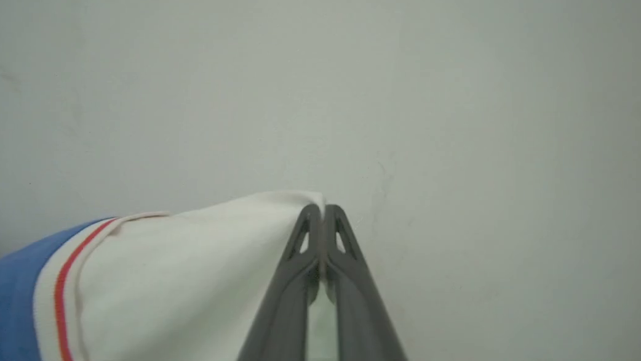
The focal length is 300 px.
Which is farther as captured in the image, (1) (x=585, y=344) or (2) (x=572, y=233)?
(1) (x=585, y=344)

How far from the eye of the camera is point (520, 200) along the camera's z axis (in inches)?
9.65

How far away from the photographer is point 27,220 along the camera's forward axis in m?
0.244

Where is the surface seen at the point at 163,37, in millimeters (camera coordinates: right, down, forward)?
(-111, -101, 212)

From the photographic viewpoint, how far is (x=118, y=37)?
0.214m

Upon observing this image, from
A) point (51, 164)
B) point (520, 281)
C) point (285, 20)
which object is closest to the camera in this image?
point (285, 20)

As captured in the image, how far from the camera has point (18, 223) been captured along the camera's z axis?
0.244 meters

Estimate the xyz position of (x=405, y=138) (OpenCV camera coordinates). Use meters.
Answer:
(0.064, -0.032, 0.230)

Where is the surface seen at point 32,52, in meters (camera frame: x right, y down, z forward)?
(-0.216, -0.096, 0.217)

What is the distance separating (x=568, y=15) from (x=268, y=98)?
227 mm

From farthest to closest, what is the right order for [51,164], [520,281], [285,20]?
[520,281] > [51,164] > [285,20]

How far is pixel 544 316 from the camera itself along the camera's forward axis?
0.277 meters

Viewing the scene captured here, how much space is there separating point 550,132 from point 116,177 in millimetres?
342

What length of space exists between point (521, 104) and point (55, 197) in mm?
373

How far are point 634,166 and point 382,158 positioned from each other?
0.702 feet

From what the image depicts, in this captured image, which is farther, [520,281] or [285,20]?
[520,281]

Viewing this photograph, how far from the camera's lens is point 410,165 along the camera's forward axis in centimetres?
23.6

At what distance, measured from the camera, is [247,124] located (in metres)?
0.227

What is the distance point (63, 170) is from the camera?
236mm

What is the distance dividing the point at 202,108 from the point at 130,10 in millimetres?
84

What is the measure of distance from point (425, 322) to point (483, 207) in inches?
4.58

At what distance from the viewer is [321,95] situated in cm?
22.2
